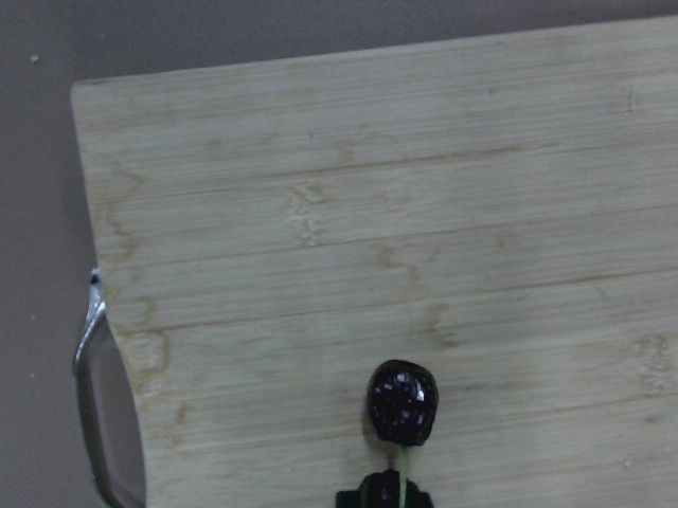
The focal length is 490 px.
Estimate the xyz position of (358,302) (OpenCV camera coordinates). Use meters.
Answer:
(0.007, 0.018, 0.178)

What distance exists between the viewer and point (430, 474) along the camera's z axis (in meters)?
0.183

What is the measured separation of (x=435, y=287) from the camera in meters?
0.178

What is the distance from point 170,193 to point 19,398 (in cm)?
10.3

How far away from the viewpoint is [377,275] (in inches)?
6.98

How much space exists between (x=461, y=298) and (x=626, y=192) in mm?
71

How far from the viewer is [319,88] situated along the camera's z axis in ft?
0.564

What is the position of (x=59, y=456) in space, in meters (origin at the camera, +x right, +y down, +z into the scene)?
(-0.110, 0.080, 0.192)

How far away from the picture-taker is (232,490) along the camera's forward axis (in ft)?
0.593

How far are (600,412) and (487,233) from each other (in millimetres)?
81

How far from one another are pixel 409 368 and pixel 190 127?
0.114 meters

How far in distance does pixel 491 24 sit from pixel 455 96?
3.6 centimetres

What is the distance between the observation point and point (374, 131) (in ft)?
0.569

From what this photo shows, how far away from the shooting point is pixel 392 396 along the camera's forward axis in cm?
16.7

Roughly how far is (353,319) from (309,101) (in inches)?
3.12

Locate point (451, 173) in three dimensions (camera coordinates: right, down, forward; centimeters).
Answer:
(4.0, -2.8, 17.5)

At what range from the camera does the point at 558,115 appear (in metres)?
0.175

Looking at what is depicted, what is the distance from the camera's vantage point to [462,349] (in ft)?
0.592
